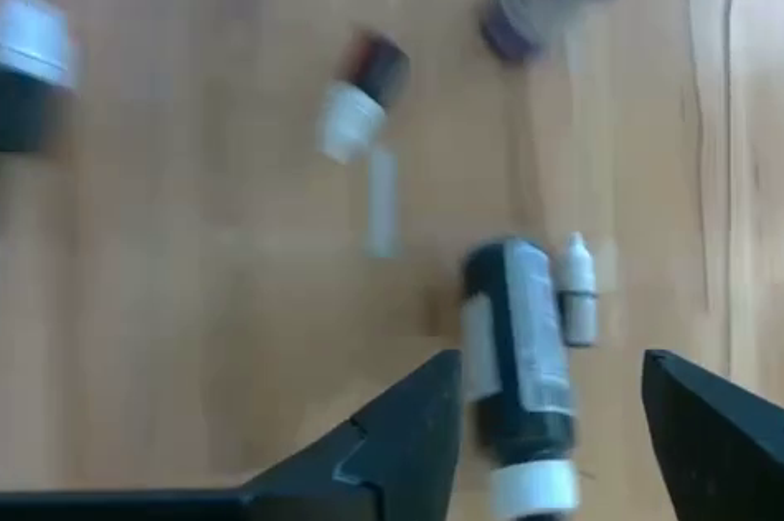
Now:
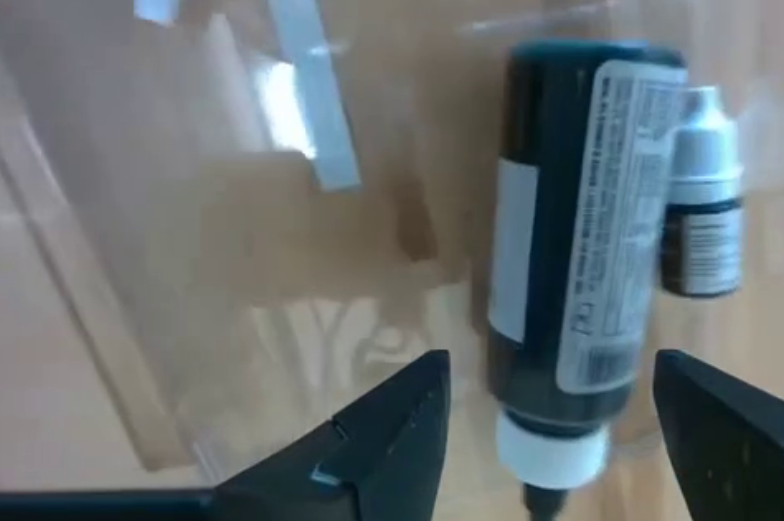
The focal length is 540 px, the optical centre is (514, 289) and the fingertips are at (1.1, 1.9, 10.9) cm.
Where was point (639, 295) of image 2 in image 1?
[557, 351]
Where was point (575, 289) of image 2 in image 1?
[520, 347]
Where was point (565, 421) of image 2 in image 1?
[537, 437]
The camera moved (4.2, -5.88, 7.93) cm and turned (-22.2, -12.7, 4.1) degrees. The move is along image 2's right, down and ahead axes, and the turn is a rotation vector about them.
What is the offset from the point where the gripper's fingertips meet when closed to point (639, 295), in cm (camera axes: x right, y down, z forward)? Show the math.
Match in image 1: (557, 351)
Lens distortion: small
With the camera's turn undone = (557, 351) rotated by (22.2, 12.7, -4.1) degrees = (684, 127)
Shift in y = 127 - 295 = -168 px
Pixels from centre = 127 - 289 = -162 px
Depth = (focal length · move down - pixels from centre · move ahead) / shift = (540 · (-5.88) - (-162) · 7.93) / (-168) = (-3175.2 - (-1284.66)) / (-168) = -1890.54 / (-168) = 11.3 cm
Right of the camera = (x - centre x) · depth / focal length = (639 - 514) · 11.3 / 540 = 2.6 cm
Down from the camera = (y - centre y) · depth / focal length = (295 - 289) · 11.3 / 540 = 0.1 cm
Offset = (right, down, depth) - fingertips = (2.6, 0.1, 11.3) - (1.1, 1.9, 10.9) = (1.5, -1.8, 0.4) cm
Between the fingers? maybe
